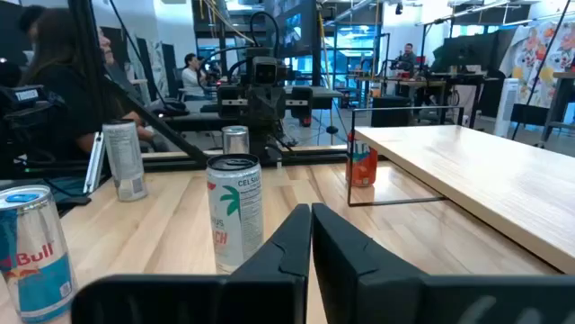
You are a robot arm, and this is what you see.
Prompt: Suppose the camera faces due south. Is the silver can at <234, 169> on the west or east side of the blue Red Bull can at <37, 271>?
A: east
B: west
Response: B: west

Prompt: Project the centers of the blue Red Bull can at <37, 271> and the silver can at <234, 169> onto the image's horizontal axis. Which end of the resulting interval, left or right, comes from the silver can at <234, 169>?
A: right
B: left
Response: A: right

